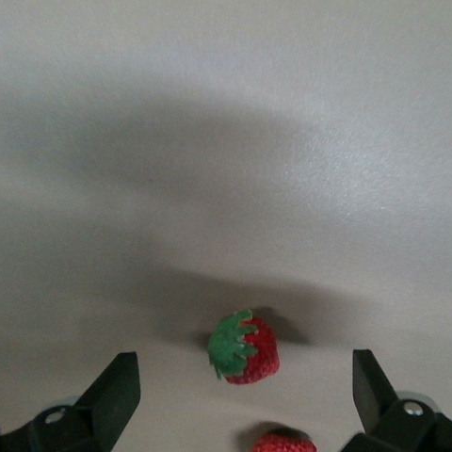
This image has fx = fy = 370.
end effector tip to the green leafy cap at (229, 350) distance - 10 mm.
